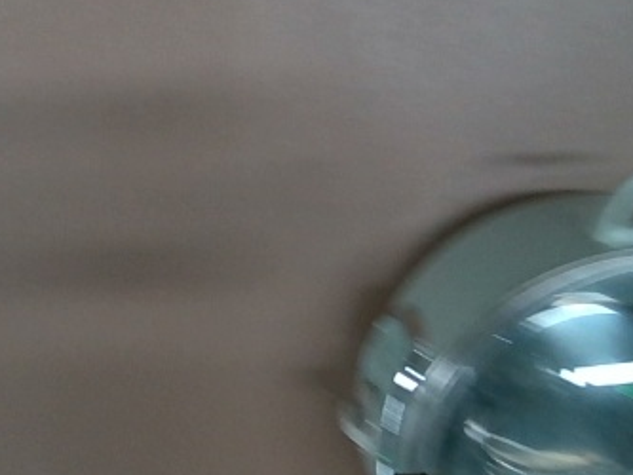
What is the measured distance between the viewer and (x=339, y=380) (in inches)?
19.43

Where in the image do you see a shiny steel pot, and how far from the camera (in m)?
(601, 390), 0.439 m

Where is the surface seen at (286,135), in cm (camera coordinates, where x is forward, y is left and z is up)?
(45.6, 2.0, 6.3)

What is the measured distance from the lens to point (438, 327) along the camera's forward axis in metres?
0.381

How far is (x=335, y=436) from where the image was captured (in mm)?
503

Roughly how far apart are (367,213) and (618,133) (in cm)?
15.4

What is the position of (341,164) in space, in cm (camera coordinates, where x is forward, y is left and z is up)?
(46.0, -1.4, 4.5)

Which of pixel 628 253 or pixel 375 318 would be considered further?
pixel 375 318

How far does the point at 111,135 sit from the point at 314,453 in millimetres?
252

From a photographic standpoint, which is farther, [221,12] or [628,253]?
[221,12]

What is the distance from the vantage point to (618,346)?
43.7cm

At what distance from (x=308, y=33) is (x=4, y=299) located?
267 millimetres

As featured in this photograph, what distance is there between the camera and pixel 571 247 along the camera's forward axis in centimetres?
36.7

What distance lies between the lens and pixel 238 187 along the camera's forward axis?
46.3 centimetres

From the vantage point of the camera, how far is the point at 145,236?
1.541 feet

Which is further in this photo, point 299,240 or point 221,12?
point 299,240

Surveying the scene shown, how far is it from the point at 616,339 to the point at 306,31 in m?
0.251

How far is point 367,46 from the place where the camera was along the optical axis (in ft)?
1.457
